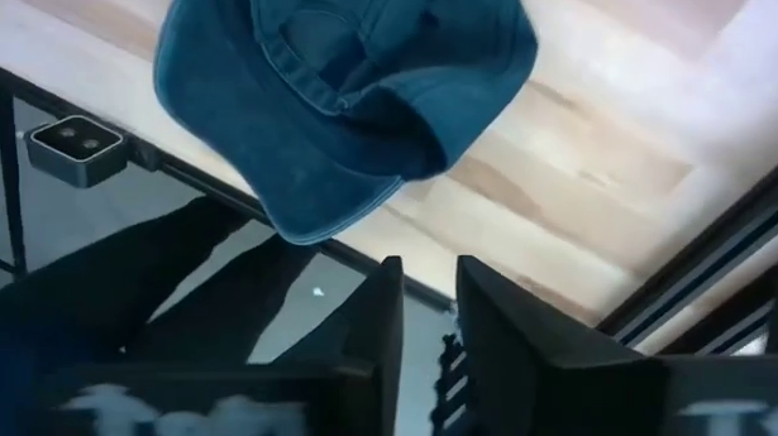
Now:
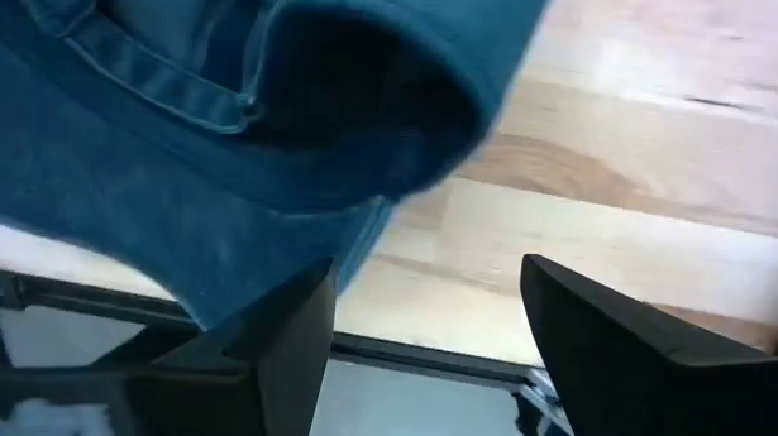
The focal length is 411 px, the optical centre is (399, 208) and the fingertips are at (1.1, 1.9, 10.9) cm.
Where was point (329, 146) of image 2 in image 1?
[378, 140]
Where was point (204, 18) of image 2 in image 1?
[331, 49]
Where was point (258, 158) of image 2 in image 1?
[335, 131]
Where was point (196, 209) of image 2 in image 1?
[291, 148]
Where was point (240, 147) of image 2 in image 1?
[328, 122]
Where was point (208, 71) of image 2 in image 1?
[323, 74]
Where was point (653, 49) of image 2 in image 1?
[564, 141]
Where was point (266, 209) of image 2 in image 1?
[332, 160]
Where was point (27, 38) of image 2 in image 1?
[244, 38]
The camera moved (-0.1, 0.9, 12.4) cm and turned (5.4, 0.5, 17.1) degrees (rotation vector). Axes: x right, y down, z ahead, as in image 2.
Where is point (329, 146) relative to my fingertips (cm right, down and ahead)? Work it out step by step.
In image 1: (378, 140)
Lens distortion: small
Corrected for the turn = (378, 140) rotated by (-5.4, -0.5, -17.1) degrees = (361, 188)
Parallax in y = 188 - 146 = 42 px
Pixels from centre = 188 - 208 = -20 px
Depth = (focal length * move down - pixels from centre * move ahead) / parallax = (411 * 0.9 - (-20) * 12.4) / 42 = (369.9 - (-248)) / 42 = 617.9 / 42 = 14.7 cm
Right of the camera = (x - centre x) * depth / focal length = (329 - 399) * 14.7 / 411 = -2.5 cm
Down from the camera = (y - centre y) * depth / focal length = (146 - 208) * 14.7 / 411 = -2.2 cm
Offset = (right, down, depth) - fingertips = (-2.5, -2.2, 14.7) - (1.1, 1.9, 10.9) = (-3.6, -4.1, 3.8) cm
If I closed now, would that point be between the fingertips? no
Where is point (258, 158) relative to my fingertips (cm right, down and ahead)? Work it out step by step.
In image 1: (335, 131)
Lens distortion: small
Corrected for the turn = (335, 131) rotated by (-5.4, -0.5, -17.1) degrees = (318, 192)
Parallax in x = 318 - 258 = 60 px
Pixels from centre = 318 - 399 = -81 px
Depth = (focal length * move right - pixels from centre * move ahead) / parallax = (411 * (-0.1) - (-81) * 12.4) / 60 = (-41.1 - (-1004.4)) / 60 = 963.3 / 60 = 16.1 cm
Right of the camera = (x - centre x) * depth / focal length = (258 - 399) * 16.1 / 411 = -5.5 cm
Down from the camera = (y - centre y) * depth / focal length = (158 - 208) * 16.1 / 411 = -2.0 cm
Offset = (right, down, depth) - fingertips = (-5.5, -2.0, 16.1) - (1.1, 1.9, 10.9) = (-6.6, -3.9, 5.2) cm
If I closed now, would that point be between the fingertips? no
